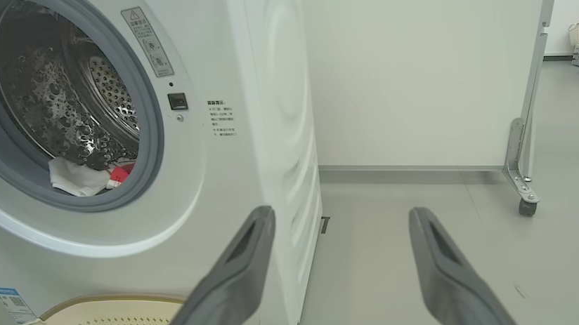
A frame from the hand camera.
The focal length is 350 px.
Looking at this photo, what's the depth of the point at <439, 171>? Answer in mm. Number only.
991
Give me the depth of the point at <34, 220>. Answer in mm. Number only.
525
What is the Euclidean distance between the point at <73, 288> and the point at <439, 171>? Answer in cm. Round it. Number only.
91
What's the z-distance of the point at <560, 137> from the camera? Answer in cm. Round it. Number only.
110
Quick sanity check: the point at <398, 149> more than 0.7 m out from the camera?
yes
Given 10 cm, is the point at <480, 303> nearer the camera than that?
yes
